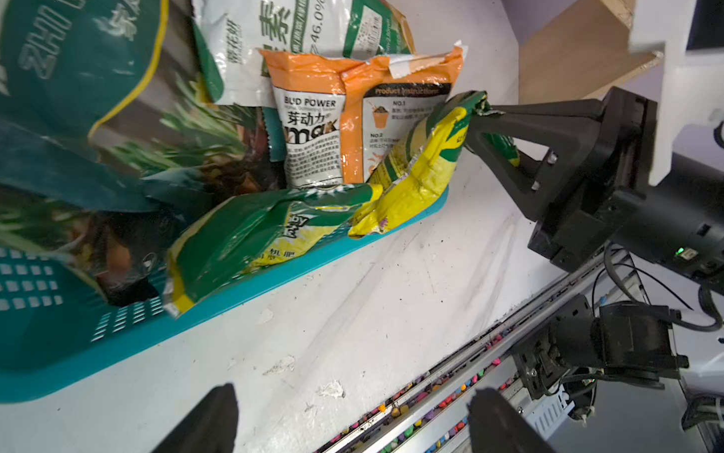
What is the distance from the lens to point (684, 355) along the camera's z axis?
1.173 feet

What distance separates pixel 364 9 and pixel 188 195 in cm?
18.2

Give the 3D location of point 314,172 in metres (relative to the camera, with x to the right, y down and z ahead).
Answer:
(-0.034, -0.036, 0.241)

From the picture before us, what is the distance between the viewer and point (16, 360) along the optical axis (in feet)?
0.55

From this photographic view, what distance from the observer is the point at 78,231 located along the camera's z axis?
156mm

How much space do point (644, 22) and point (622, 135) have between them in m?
0.06

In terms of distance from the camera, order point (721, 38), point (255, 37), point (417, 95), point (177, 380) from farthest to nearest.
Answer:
point (177, 380) → point (417, 95) → point (255, 37) → point (721, 38)

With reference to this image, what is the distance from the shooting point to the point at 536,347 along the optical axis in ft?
1.55

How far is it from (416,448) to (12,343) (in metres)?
0.35

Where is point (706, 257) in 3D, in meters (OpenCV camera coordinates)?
(0.180, 0.015, 0.176)

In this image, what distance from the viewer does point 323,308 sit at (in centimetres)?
35.5

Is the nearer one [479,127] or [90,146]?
[90,146]

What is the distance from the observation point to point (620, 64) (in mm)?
465

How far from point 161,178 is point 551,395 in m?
0.51

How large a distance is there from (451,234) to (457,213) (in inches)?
1.29

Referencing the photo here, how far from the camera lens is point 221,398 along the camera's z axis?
86 millimetres

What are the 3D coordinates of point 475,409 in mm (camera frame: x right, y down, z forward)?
(32, 48, 96)

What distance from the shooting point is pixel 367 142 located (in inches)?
9.47

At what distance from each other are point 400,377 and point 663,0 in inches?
13.95

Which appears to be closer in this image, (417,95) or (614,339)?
(417,95)

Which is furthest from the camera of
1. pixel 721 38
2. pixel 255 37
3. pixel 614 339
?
pixel 614 339

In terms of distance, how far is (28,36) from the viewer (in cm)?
11.7

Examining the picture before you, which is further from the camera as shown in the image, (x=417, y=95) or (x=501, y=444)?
(x=417, y=95)
